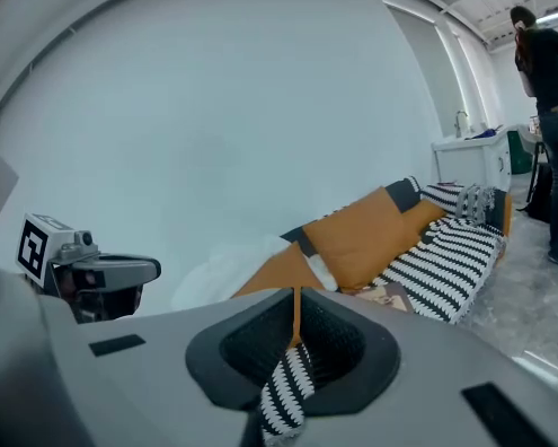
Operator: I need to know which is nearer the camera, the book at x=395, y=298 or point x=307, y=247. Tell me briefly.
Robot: Pretty sure it's the book at x=395, y=298.
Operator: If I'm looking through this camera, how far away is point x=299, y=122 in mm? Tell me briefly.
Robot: 824 mm.
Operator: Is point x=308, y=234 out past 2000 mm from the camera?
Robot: no
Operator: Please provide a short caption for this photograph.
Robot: A wide-angle view from a gripper shows a pale-walled room with cushions, a patterned throw and a person standing at the right.
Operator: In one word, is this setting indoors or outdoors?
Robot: Indoors
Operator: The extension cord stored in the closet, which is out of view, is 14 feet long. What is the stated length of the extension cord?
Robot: 14 feet
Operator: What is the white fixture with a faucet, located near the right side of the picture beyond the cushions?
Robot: A sink cabinet
